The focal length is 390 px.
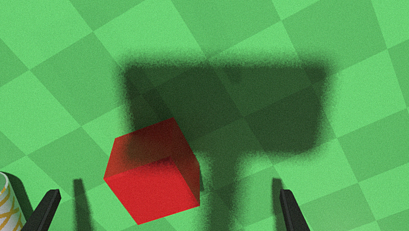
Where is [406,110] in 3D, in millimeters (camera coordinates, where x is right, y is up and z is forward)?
(66, 2, 127)

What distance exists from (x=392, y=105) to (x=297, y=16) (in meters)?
0.05

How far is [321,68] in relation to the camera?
0.387 feet

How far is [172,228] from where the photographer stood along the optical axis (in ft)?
0.51

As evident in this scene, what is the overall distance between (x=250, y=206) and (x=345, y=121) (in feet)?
0.16

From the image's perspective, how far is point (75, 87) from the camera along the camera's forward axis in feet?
0.39

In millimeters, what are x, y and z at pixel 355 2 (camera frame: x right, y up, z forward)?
(42, 31, 107)

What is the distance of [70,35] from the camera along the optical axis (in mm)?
111

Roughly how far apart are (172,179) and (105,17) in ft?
0.16

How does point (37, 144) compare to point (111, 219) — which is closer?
point (37, 144)

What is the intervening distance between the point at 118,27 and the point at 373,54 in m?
0.08

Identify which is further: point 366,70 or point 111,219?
point 111,219

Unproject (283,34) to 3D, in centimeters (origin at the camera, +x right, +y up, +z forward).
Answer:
(2.3, 2.4, 11.2)

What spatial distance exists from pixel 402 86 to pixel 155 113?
0.260 ft

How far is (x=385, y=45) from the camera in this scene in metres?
0.11

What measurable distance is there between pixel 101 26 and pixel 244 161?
0.07m

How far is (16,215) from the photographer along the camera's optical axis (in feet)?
0.44

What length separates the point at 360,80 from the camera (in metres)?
0.12

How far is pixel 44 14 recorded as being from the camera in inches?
4.22

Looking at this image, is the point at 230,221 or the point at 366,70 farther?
the point at 230,221

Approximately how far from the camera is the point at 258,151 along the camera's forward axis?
0.14m
